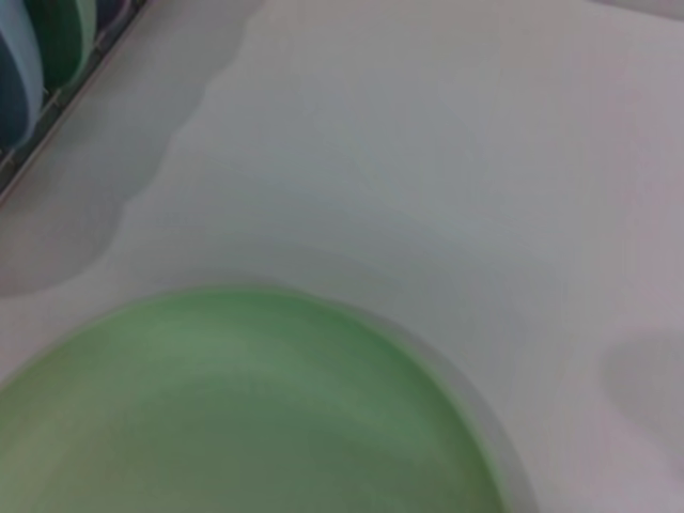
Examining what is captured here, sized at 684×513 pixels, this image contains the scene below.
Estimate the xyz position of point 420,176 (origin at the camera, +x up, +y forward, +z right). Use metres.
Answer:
(0.036, 0.287, 0.032)

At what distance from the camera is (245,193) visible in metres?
0.292

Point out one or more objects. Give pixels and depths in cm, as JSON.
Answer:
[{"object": "plate", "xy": [246, 410], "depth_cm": 24.7}]

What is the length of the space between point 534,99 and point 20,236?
0.792ft

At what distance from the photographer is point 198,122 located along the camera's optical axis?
1.025 ft

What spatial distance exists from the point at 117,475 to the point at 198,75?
0.628ft

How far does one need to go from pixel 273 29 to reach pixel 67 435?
0.215m

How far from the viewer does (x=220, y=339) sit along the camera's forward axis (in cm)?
25.4

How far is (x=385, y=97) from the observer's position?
0.308m

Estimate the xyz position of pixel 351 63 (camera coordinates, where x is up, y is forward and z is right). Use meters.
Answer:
(0.096, 0.319, 0.001)

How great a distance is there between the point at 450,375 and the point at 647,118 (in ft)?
0.486

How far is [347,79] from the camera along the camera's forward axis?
31.5cm

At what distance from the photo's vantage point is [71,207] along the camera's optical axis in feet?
0.978

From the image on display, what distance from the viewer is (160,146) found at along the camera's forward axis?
1.011 feet

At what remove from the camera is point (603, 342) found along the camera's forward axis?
247 millimetres
